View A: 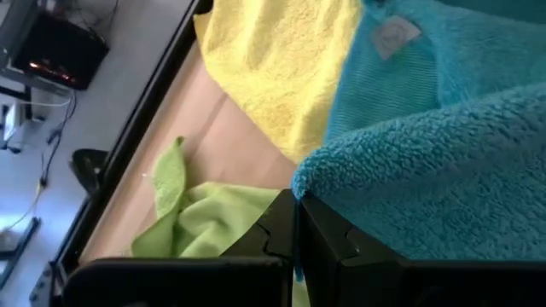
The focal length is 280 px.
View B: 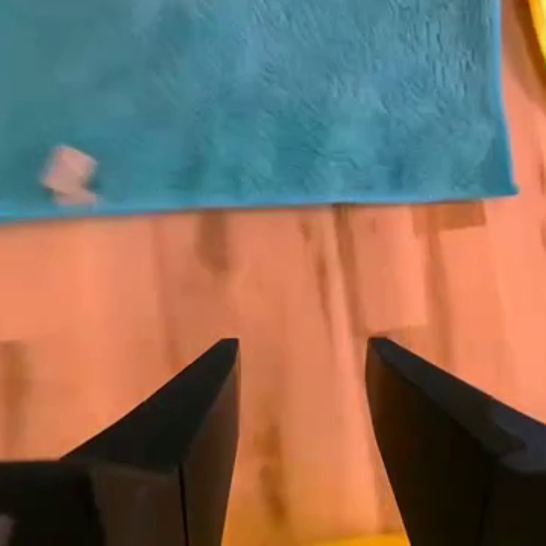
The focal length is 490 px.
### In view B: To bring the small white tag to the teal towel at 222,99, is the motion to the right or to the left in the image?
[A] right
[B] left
[A] right

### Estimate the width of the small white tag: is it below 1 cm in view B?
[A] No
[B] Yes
[A] No

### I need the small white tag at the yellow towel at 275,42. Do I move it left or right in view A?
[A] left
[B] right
[A] left

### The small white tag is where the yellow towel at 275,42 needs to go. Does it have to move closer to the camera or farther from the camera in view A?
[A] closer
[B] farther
[A] closer

